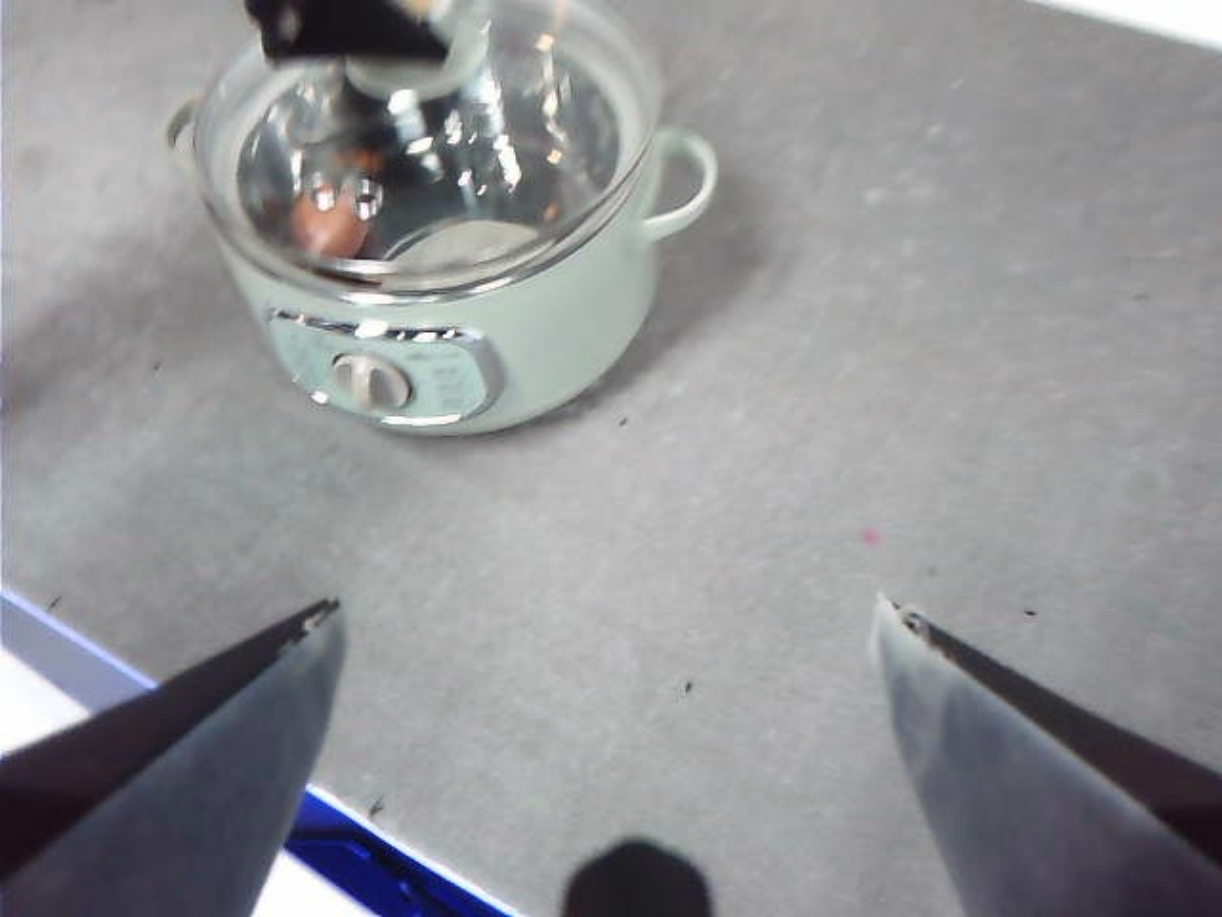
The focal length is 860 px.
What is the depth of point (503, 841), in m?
0.405
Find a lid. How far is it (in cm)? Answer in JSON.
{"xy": [392, 172], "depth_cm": 54.7}
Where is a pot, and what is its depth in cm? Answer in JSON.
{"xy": [440, 234], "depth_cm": 57.8}
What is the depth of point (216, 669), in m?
0.101
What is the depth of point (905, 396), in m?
0.523
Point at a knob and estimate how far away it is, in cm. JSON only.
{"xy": [375, 383], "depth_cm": 44.3}
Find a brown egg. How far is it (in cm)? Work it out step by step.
Location: (333, 234)
Endpoints: (290, 219), (368, 228)
Apparent size = sqrt((368 - 290)^2 + (228 - 219)^2) = 79 px
Real size ≈ 4.9 cm
Distance from the camera = focal length * real size / apparent size = 860 * 4.9 / 79 = 53.3 cm
